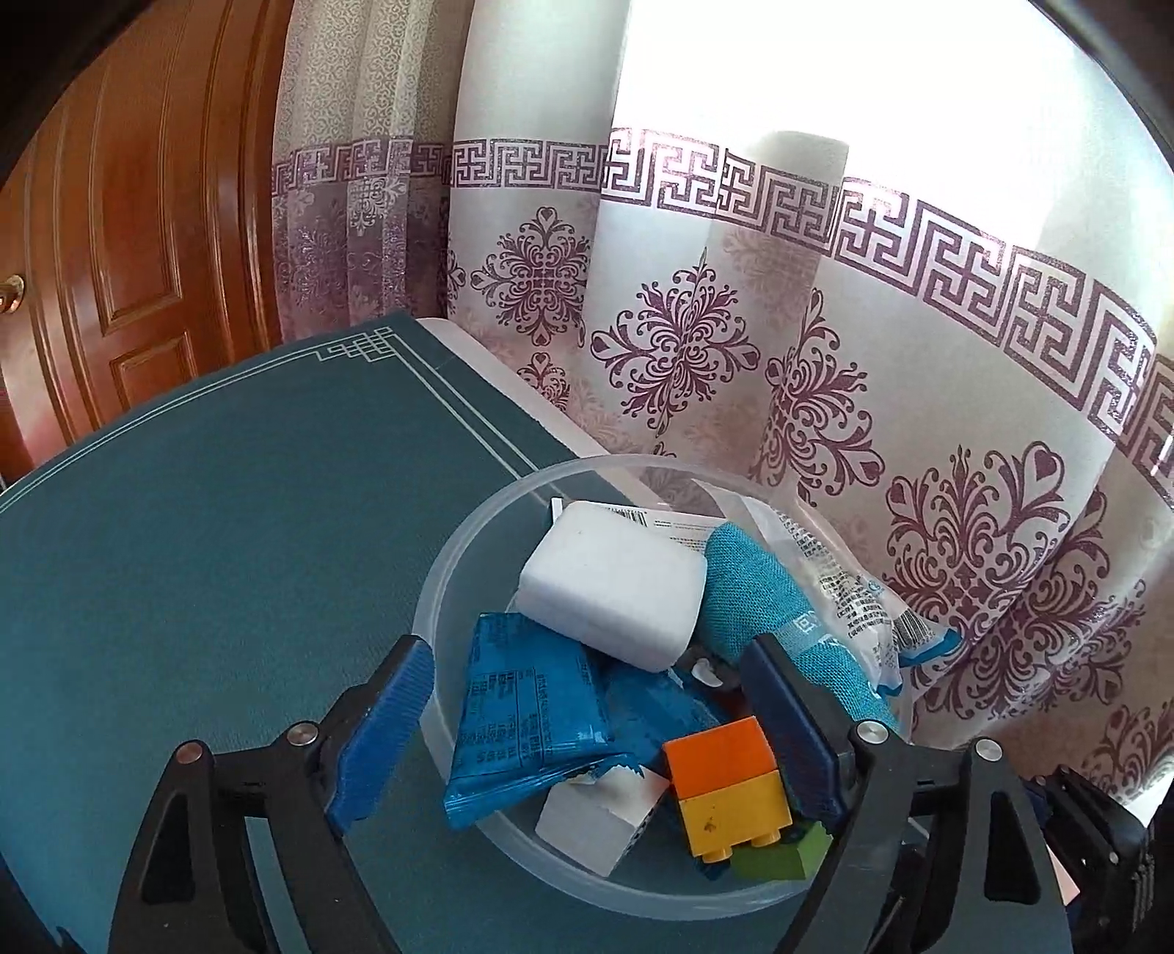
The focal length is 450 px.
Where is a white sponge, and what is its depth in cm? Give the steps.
Location: (613, 584)
Edges: (537, 546), (695, 627)
Apparent span = sqrt((695 - 537)^2 + (627 - 546)^2) = 178 px
Physical span: about 6.0 cm
Depth = focal length * physical span / apparent span = 450 * 6.0 / 178 = 15.2 cm
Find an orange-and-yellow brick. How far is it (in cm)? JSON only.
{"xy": [727, 782], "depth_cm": 11.2}
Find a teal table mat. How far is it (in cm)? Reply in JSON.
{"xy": [220, 551], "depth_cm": 19.4}
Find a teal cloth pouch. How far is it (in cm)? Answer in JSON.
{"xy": [764, 588], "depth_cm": 15.0}
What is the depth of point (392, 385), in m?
0.331
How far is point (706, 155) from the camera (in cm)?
19.1
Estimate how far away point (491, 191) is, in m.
0.325
